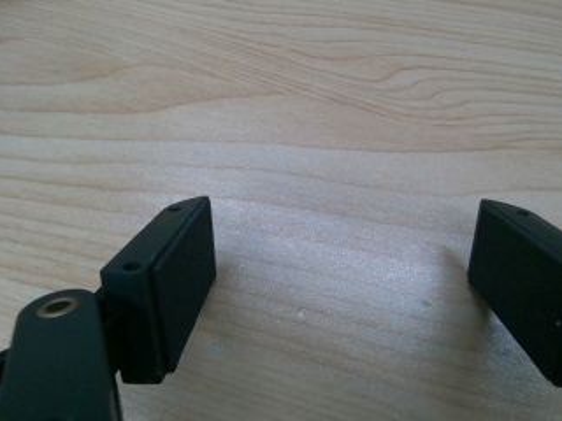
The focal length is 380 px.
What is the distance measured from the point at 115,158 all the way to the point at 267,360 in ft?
0.260

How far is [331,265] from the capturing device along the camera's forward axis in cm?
10.3

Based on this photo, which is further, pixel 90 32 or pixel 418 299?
pixel 90 32

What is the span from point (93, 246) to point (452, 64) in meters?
0.135

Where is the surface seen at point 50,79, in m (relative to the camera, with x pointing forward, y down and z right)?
(0.145, -0.048, -0.083)

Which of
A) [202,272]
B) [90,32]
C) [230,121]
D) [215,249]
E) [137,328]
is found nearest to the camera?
[137,328]

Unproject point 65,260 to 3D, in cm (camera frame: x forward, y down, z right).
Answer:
(11.0, 1.4, -5.9)

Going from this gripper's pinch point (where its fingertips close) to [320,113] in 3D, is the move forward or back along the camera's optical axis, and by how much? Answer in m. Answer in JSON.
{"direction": "forward", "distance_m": 0.018}

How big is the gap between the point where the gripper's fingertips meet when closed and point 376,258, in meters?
0.013

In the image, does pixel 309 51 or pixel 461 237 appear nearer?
pixel 461 237

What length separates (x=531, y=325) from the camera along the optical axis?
68mm

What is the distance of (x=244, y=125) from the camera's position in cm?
12.9

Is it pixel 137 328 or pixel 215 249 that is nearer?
pixel 137 328

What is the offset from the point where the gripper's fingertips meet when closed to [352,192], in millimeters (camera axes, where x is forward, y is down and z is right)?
(3, -12, 3)

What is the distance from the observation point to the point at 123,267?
6.4cm

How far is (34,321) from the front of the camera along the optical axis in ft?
0.192

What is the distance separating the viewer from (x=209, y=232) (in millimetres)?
89

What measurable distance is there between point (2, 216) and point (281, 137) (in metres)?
0.086

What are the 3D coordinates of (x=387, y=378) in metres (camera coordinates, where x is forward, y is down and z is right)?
(0.089, 0.040, 0.025)

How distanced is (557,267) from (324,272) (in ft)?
0.180

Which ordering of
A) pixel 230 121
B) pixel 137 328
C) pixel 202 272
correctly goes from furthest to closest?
pixel 230 121
pixel 202 272
pixel 137 328

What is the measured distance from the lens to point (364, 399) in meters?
0.087

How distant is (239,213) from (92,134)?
0.195 ft

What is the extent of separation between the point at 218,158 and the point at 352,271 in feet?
0.180

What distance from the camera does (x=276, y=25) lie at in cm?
15.2

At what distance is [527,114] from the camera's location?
0.123m

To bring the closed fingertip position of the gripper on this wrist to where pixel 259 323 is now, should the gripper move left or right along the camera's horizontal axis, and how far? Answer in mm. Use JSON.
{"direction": "left", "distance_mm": 23}
